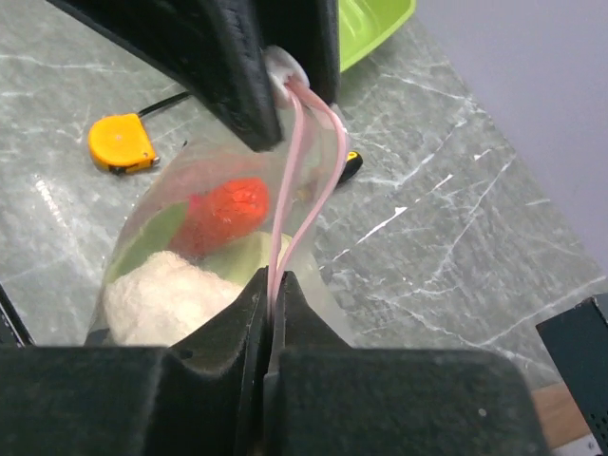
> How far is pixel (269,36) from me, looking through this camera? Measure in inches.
Roughly 4.7 inches.
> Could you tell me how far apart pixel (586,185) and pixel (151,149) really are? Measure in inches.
Around 24.7 inches.
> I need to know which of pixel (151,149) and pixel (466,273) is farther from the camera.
I think pixel (466,273).
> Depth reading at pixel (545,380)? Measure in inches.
Somewhere near 21.5 inches.
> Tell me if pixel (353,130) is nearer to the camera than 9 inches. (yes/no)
no
